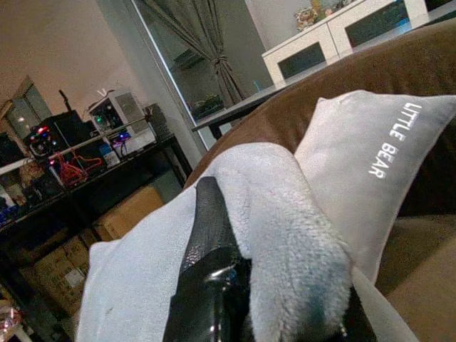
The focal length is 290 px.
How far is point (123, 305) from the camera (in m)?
0.104
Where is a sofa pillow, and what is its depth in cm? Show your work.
Location: (363, 149)
Edges: (304, 136), (409, 186)
Apparent size = sqrt((409 - 304)^2 + (186 - 136)^2) = 116 px
Actual size ≈ 21.3 cm
Distance from the camera = focal length * actual size / apparent size = 290 * 21.3 / 116 = 53.2 cm
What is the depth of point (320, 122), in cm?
59.8
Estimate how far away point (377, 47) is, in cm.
67.2
